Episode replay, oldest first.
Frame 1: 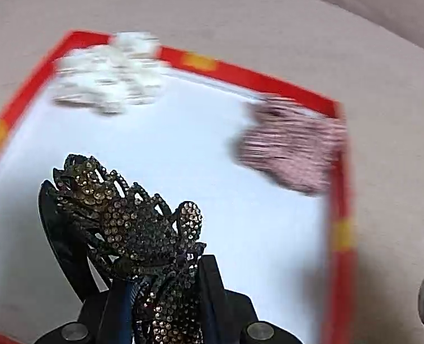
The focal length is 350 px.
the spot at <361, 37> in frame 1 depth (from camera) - 45.6 centimetres
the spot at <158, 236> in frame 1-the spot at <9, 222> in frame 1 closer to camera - the spot at <158, 236> in frame 1
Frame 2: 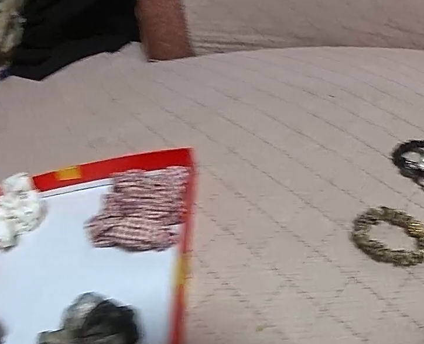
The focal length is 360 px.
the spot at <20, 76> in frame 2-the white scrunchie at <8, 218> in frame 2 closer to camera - the white scrunchie at <8, 218> in frame 2
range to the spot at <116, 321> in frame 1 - 8.1 centimetres
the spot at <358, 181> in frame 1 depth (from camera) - 29.8 centimetres
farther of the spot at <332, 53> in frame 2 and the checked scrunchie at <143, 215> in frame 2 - the spot at <332, 53> in frame 2
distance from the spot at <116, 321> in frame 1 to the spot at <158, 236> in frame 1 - 3.3 centimetres
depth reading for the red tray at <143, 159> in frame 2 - 34.2 centimetres
